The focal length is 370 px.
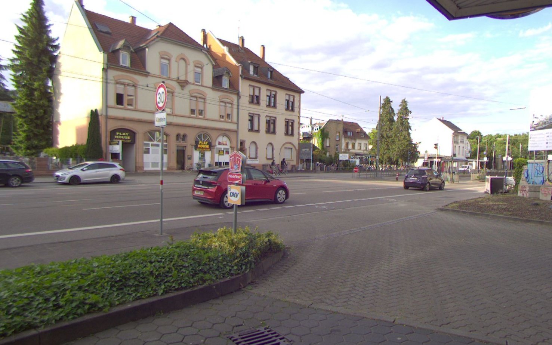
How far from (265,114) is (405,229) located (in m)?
40.8

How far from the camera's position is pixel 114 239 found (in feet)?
25.3

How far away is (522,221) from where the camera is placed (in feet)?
33.0

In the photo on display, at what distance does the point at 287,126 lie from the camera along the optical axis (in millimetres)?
52186

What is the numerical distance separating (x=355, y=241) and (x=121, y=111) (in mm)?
31415

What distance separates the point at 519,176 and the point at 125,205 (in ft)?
71.4

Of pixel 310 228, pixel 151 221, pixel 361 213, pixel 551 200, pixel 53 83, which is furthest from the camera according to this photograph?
pixel 53 83

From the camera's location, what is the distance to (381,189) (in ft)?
75.1

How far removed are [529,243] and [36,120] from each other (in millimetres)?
45761

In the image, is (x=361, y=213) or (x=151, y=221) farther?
(x=361, y=213)

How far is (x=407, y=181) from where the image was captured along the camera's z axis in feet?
82.8

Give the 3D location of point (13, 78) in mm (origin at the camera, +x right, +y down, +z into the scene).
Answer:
(-27050, -9288, 38713)

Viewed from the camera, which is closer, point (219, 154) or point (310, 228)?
point (310, 228)

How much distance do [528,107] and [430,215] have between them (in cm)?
1150

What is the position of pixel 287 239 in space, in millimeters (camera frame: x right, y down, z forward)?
(255, 1457, 8246)

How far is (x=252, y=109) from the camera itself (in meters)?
46.8

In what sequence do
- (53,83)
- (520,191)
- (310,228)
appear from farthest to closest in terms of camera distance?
(53,83) → (520,191) → (310,228)

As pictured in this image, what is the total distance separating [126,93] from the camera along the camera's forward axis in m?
37.7

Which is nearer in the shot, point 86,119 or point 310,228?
point 310,228

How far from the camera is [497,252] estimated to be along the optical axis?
6.58 meters

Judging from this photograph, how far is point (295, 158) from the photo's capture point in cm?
5385

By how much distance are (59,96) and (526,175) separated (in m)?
42.0

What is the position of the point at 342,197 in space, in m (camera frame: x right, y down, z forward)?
(3.27, 1.17, 17.89)
